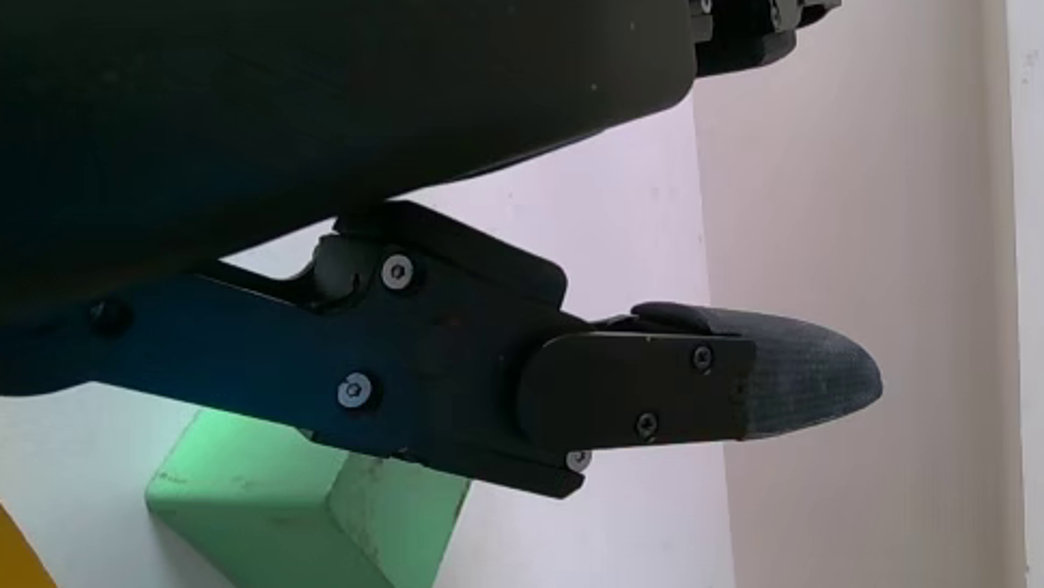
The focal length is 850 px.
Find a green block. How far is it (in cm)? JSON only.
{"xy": [300, 511], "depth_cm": 15.5}
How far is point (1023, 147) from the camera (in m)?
0.479
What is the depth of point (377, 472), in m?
0.167
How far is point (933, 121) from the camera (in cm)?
53.4
